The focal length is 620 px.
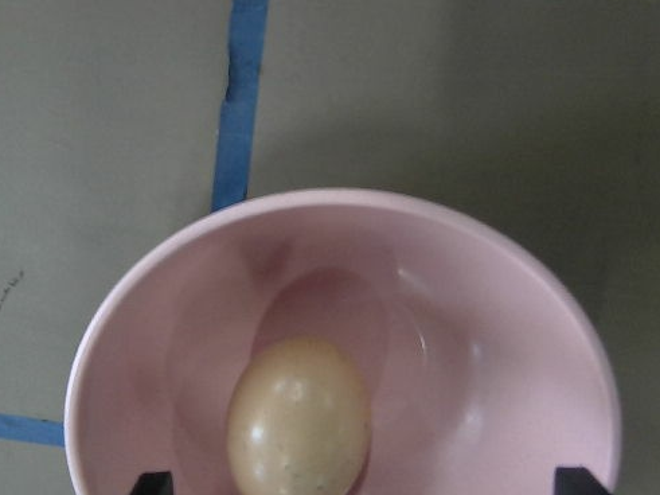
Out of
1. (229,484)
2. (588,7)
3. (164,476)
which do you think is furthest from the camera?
(229,484)

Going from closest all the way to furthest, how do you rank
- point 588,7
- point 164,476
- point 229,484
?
point 164,476 → point 588,7 → point 229,484

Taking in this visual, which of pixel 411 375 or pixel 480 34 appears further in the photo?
pixel 411 375

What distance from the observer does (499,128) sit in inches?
7.22

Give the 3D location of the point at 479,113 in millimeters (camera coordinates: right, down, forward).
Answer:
(43, -39, 182)

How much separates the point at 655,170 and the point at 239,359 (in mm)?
138

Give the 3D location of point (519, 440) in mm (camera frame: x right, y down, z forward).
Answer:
(53, 54, 176)

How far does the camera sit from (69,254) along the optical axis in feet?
0.647

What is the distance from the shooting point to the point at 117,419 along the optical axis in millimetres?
168

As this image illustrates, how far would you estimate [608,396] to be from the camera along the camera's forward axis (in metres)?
0.144

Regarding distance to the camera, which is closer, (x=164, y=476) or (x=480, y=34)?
(x=164, y=476)

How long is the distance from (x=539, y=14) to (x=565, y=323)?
0.088 meters

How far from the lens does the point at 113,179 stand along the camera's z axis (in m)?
0.190

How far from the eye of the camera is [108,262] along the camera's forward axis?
19.7cm

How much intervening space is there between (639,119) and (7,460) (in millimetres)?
238

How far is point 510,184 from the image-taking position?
18.8 cm

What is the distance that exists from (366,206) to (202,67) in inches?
3.08

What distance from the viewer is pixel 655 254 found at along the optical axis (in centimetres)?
19.3

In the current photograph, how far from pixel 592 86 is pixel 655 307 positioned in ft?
0.238

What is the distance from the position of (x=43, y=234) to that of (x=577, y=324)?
0.158 m

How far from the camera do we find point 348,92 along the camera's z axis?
0.181m

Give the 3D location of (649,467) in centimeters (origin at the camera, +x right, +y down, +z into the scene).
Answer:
(10.9, 7.5, 21.4)

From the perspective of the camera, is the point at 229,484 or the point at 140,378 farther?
the point at 229,484
